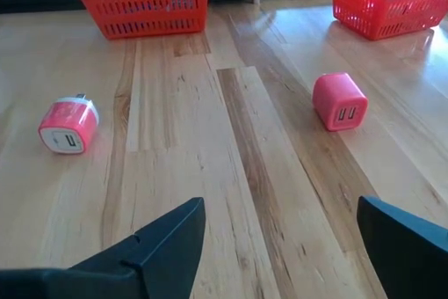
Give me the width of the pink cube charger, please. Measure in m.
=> 0.041
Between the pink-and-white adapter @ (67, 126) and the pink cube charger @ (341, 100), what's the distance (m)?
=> 0.205
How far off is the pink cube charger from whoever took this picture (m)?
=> 0.226
